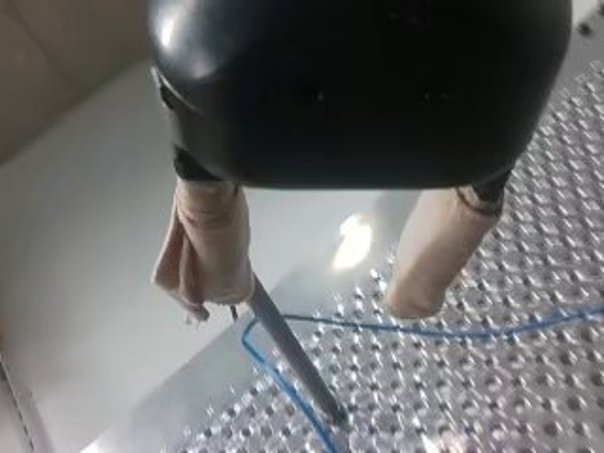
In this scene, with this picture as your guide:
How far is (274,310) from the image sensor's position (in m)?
0.29

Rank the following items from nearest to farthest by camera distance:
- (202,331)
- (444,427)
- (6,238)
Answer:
(444,427) < (202,331) < (6,238)

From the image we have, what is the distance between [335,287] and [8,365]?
133.8 cm

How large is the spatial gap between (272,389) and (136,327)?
1111 millimetres

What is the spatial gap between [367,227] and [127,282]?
1.20 metres

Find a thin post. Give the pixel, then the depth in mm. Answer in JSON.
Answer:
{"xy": [287, 344], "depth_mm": 304}

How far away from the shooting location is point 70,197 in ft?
6.24

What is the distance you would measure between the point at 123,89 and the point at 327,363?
2143 mm

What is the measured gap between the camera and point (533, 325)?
0.36 metres

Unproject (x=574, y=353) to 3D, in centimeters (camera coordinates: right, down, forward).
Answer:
(15.9, 7.5, 33.7)

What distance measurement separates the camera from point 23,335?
1521 mm

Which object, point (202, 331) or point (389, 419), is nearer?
point (389, 419)

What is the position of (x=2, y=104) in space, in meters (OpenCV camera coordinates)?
(-1.111, -0.452, 2.138)

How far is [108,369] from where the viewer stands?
1362 mm

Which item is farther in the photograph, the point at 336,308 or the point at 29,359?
the point at 29,359

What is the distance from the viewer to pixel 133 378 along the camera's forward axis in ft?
4.33

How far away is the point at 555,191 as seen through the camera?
42.2 centimetres

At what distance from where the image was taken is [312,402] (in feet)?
1.21

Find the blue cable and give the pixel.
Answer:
[453,333]
